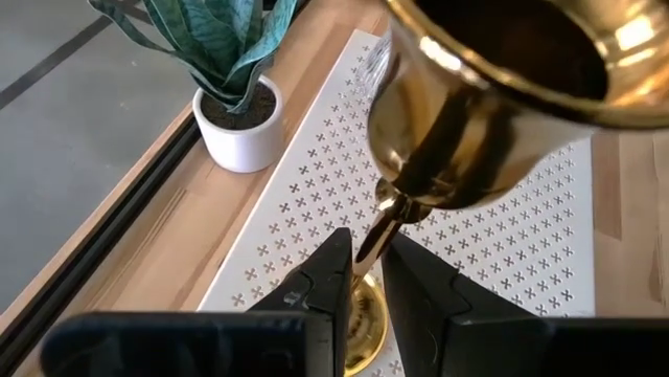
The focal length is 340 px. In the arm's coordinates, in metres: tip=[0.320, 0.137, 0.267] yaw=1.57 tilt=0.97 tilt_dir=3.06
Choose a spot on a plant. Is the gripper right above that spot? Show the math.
Plant: pixel (220, 35)
Going straight down, the gripper lands at: (368, 250)
Offset right in the image ~ -0.100 m
Offset up in the image ~ 0.218 m
Image right, in the arm's axes = (cos(yaw), sin(yaw)) = (cos(1.57), sin(1.57)) = (0.001, 1.000)
Image up, in the arm's axes = (-sin(yaw), cos(yaw)) = (-1.000, 0.001)
Move = offset right * image right + offset up * image up = -0.100 * (0.001, 1.000) + 0.218 * (-1.000, 0.001) = (-0.218, -0.100) m
Target = tip + move = (0.320, 0.137) + (-0.218, -0.100) = (0.102, 0.037) m
Distance to move = sqrt((-0.218)**2 + (-0.100)**2) = 0.240 m
Lined up (within 0.02 m)? 0.240 >= 0.02, so no
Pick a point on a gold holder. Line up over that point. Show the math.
Gold holder: pixel (368, 319)
Going straight down, the gripper lands at: (368, 250)
Offset right in the image ~ 0.017 m
Offset up in the image ~ 0.002 m
Image right, in the arm's axes = (cos(yaw), sin(yaw)) = (cos(1.57), sin(1.57)) = (0.001, 1.000)
Image up, in the arm's axes = (-sin(yaw), cos(yaw)) = (-1.000, 0.001)
Move = offset right * image right + offset up * image up = 0.017 * (0.001, 1.000) + 0.002 * (-1.000, 0.001) = (-0.002, 0.017) m
Target = tip + move = (0.320, 0.137) + (-0.002, 0.017) = (0.318, 0.154) m
Distance to move = sqrt((-0.002)**2 + 0.017**2) = 0.017 m
Already lined up (within 0.02 m)? 0.017 < 0.02, so yes
